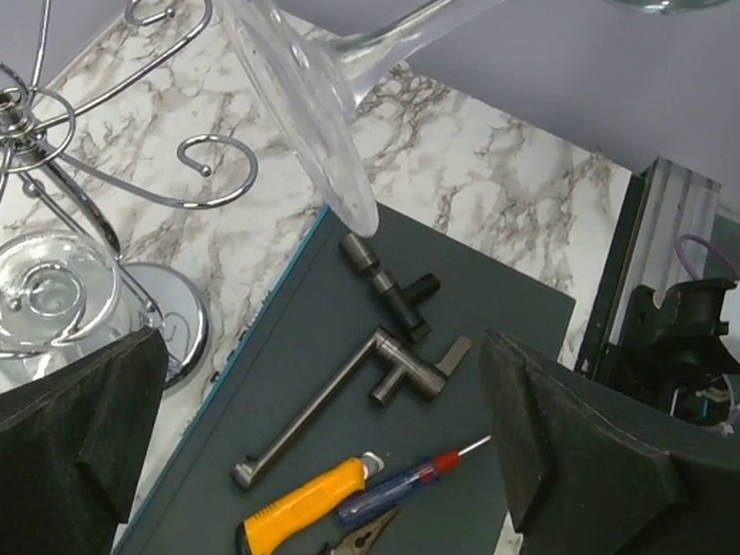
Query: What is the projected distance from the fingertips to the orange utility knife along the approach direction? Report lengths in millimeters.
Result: 66 mm
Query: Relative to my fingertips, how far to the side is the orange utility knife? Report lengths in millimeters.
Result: 32 mm left
